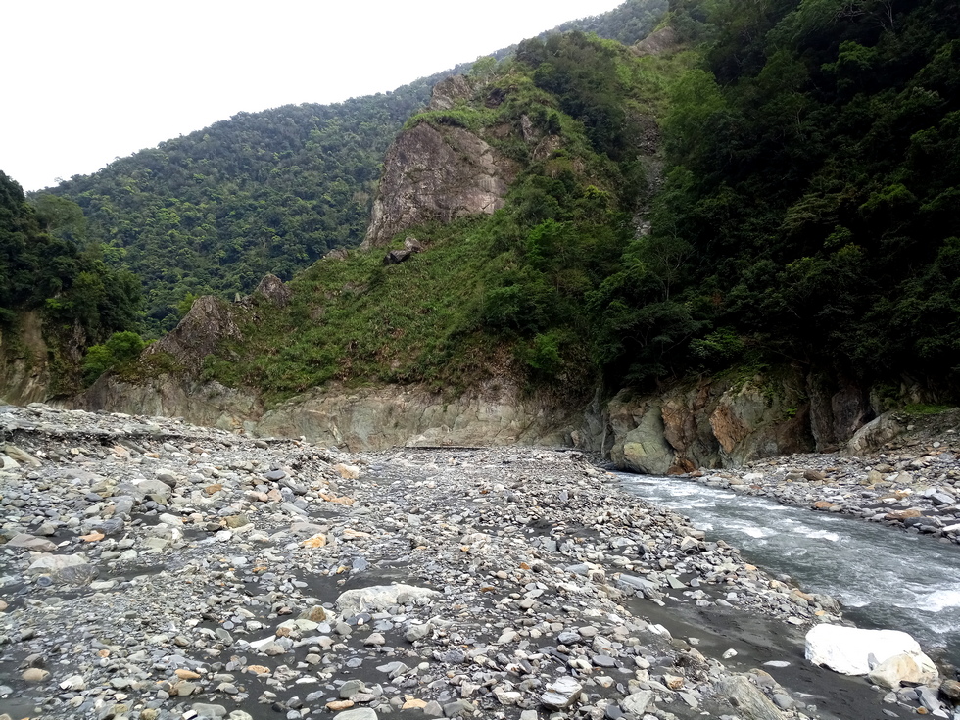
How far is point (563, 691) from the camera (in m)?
4.17
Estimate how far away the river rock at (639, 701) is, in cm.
416.8
